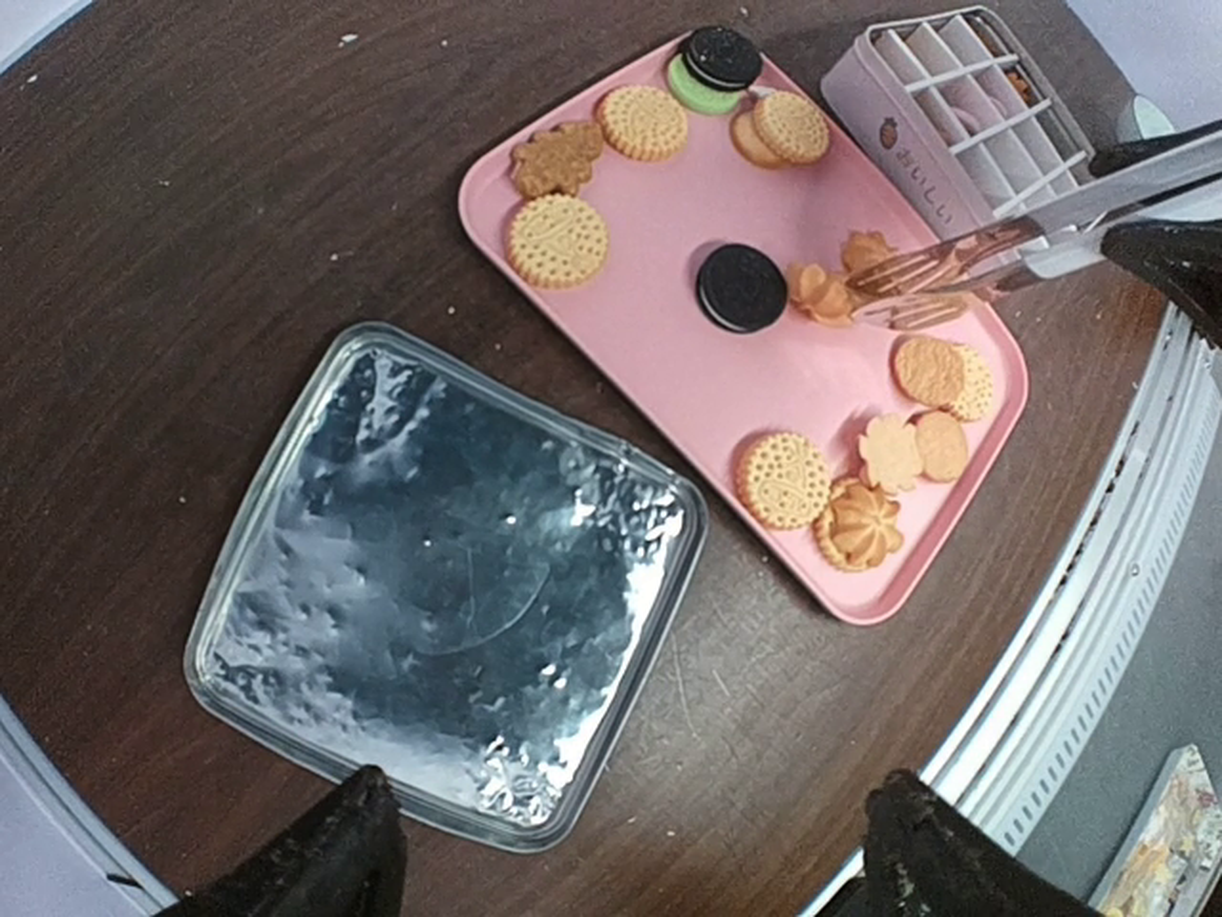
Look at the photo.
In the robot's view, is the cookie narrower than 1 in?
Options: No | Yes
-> No
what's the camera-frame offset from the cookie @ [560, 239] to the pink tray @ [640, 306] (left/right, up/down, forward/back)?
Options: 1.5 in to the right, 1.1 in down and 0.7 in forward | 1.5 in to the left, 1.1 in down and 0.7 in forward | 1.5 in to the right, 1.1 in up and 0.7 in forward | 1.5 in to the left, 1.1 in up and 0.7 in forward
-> 1.5 in to the right, 1.1 in down and 0.7 in forward
